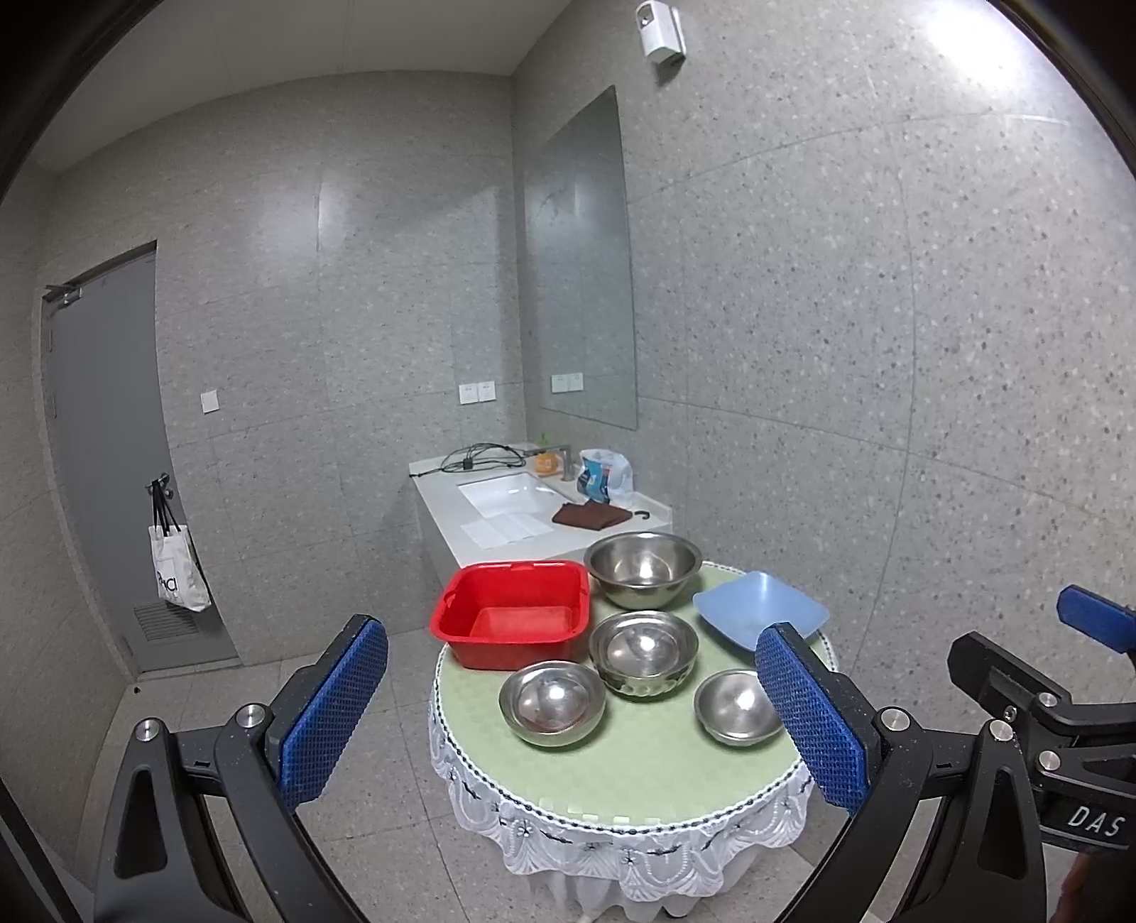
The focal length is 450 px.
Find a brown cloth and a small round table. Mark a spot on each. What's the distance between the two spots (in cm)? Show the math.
Brown cloth: at (590, 515), depth ~ 127.4 cm
Small round table: at (625, 774), depth ~ 41.7 cm
Offset in the image plane ~ 24.1 cm
Depth offset = 127.4 - 41.7 = 85.7 cm
Straight-line distance = sqrt(offset in the image plane**2 + depth offset**2) = sqrt(24.1**2 + 85.7**2) = 89.0 cm
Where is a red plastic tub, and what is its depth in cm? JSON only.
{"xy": [515, 611], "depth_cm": 73.5}
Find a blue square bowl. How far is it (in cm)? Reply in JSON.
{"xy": [760, 608], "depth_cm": 64.4}
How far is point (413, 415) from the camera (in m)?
1.854
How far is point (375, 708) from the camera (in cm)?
156.6
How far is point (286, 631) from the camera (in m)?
1.779
